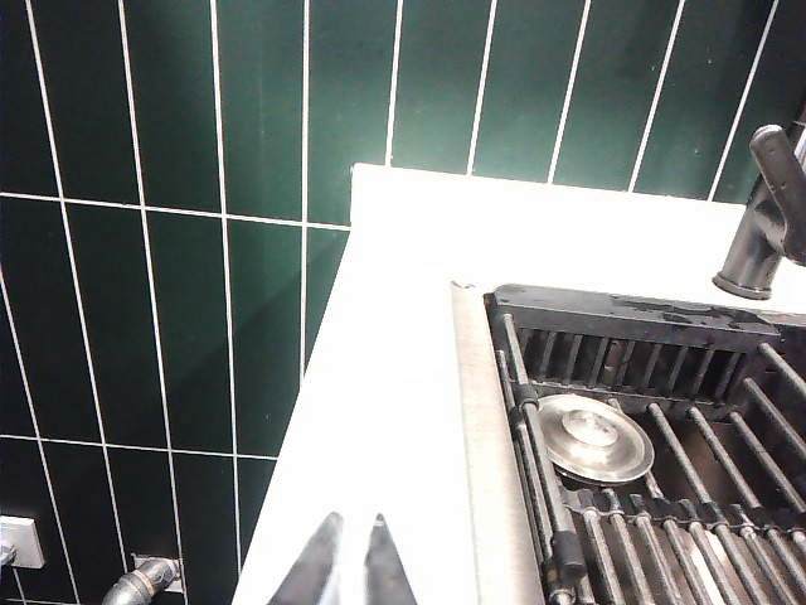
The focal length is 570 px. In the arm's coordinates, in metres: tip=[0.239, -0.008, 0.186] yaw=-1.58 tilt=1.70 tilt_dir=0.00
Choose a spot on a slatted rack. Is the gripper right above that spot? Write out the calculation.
Slatted rack: at (655, 504)
Spot straight below the gripper: below the image
Gap right in the image ~ 0.168 m
Gap up in the image ~ 0.209 m
Image right, in the arm's axes = (cos(yaw), sin(yaw)) = (cos(-1.58), sin(-1.58)) = (-0.009, -1.000)
Image up, in the arm's axes = (-sin(yaw), cos(yaw)) = (1.000, -0.009)
Move = gap right * image right + gap up * image up = 0.168 * (-0.009, -1.000) + 0.209 * (1.000, -0.009) = (0.207, -0.170) m
Target = tip + move = (0.239, -0.008) + (0.207, -0.170) = (0.446, -0.178) m
Distance to move = sqrt(0.207**2 + (-0.170)**2) = 0.268 m
Lined up (within 0.02 m)? 0.268 >= 0.02, so no
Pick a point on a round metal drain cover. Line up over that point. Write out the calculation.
Round metal drain cover: at (596, 437)
Spot straight below the gripper: below the image
Gap right in the image ~ 0.139 m
Gap up in the image ~ 0.247 m
Image right, in the arm's axes = (cos(yaw), sin(yaw)) = (cos(-1.58), sin(-1.58)) = (-0.009, -1.000)
Image up, in the arm's axes = (-sin(yaw), cos(yaw)) = (1.000, -0.009)
Move = gap right * image right + gap up * image up = 0.139 * (-0.009, -1.000) + 0.247 * (1.000, -0.009) = (0.246, -0.141) m
Target = tip + move = (0.239, -0.008) + (0.246, -0.141) = (0.485, -0.149) m
Distance to move = sqrt(0.246**2 + (-0.141)**2) = 0.284 m
Already lined up (within 0.02 m)? 0.284 >= 0.02, so no
